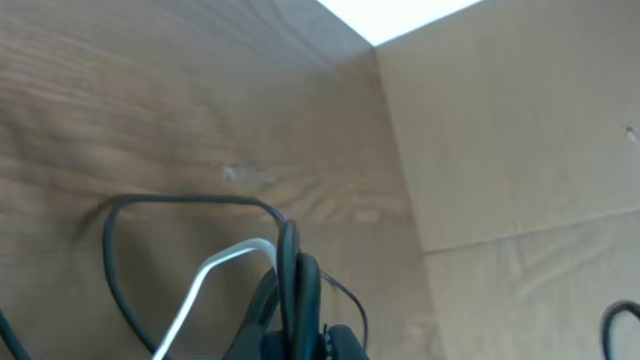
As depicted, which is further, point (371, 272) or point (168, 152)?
point (371, 272)

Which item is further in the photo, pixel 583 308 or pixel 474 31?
pixel 474 31

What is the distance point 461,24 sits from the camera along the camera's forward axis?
908 mm

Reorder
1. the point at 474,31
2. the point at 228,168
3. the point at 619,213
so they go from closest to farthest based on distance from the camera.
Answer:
the point at 228,168 → the point at 619,213 → the point at 474,31

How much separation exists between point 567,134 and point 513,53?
16.3 centimetres

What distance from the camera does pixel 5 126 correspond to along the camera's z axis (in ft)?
0.924

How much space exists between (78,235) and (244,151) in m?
0.213

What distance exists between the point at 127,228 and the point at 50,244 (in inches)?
2.37

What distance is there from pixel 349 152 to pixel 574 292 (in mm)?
423

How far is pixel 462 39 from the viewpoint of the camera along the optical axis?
907mm

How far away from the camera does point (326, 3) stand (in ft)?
2.633

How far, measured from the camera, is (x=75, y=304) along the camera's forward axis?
0.293 meters

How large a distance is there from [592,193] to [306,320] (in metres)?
0.827

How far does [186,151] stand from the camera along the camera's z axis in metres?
0.419

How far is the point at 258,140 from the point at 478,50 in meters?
0.537

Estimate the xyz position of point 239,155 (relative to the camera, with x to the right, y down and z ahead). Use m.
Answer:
(-0.078, -0.023, 0.486)

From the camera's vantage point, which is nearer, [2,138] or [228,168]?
[2,138]

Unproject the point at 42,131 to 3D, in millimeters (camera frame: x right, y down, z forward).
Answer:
(-171, -30, 302)

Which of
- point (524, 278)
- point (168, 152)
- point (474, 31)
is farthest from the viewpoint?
point (474, 31)

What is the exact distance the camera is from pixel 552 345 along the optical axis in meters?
0.818

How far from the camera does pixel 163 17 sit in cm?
43.7

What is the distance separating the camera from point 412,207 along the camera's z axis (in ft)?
3.071

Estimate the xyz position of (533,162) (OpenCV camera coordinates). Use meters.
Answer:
(0.351, -0.029, 0.842)
